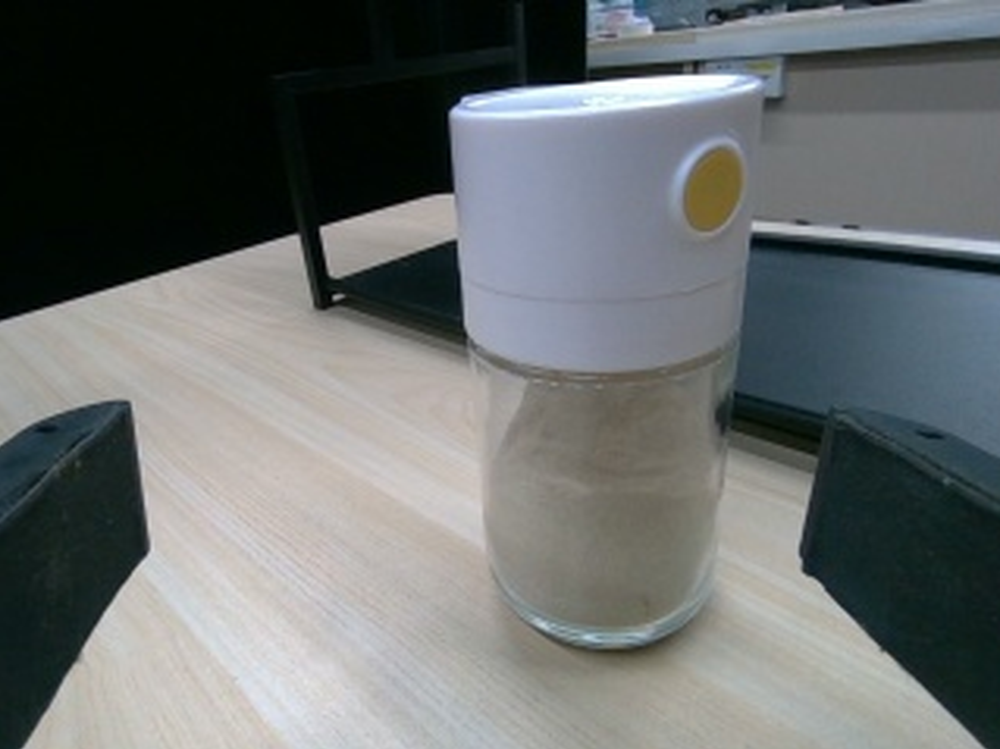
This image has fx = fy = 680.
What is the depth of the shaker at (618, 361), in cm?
14.1
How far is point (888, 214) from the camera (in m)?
1.400
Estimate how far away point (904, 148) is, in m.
1.340
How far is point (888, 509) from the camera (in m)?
0.079
